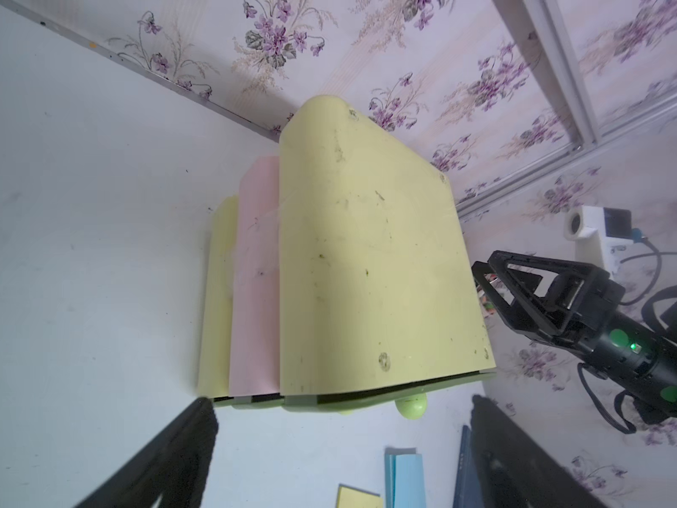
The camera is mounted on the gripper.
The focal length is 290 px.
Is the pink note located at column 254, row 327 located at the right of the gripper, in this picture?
no
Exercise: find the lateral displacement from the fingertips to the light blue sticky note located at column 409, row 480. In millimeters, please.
89 millimeters right
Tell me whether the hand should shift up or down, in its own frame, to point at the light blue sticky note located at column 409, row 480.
down
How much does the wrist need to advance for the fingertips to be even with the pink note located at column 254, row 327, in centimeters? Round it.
around 10 centimeters
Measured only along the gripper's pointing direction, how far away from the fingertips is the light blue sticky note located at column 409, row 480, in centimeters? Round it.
around 17 centimeters
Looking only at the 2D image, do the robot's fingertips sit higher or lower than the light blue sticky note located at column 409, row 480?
higher
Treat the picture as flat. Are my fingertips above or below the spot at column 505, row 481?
above
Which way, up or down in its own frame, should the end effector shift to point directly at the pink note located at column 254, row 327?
down
